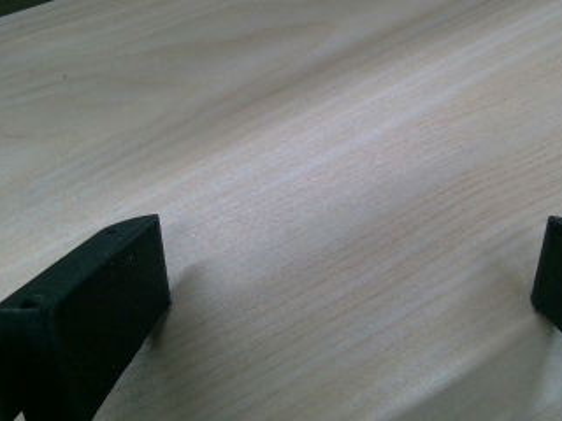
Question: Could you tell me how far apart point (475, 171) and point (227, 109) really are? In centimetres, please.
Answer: 10.5

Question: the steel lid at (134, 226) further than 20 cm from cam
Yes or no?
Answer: no steel lid in this image

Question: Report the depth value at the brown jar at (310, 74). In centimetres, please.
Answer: not in frame

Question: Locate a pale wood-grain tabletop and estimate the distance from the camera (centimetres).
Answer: (338, 132), 15.5 cm

